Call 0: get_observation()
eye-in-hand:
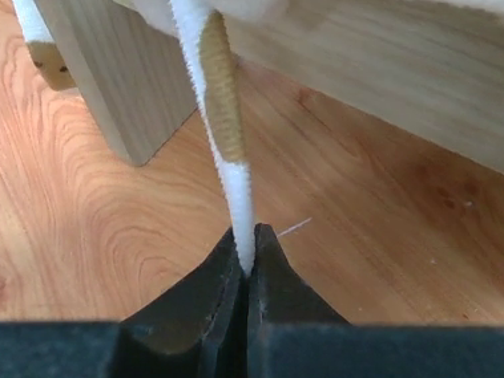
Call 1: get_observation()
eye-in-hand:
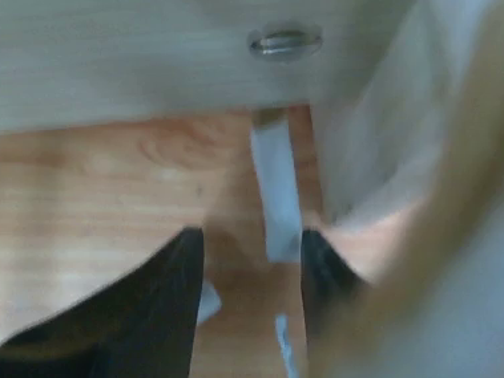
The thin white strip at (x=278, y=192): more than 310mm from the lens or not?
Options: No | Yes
No

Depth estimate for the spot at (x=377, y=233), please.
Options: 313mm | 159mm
159mm

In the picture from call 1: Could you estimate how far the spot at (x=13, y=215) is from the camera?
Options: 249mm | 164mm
164mm

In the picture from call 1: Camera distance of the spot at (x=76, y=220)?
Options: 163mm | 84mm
163mm

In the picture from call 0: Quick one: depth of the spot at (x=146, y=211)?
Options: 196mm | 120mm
196mm

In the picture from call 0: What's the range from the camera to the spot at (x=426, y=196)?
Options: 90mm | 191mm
191mm

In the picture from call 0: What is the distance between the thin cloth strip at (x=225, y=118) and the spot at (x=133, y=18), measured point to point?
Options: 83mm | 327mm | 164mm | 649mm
83mm

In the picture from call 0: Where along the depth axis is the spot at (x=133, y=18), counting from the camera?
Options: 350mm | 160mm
160mm

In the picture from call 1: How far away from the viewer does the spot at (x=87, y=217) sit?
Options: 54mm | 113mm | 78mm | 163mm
163mm

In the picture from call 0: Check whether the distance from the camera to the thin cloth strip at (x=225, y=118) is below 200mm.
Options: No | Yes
Yes

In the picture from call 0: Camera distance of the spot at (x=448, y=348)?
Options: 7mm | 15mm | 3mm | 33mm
33mm

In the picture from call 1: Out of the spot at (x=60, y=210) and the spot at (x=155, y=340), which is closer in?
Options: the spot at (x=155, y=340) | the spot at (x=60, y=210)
the spot at (x=155, y=340)

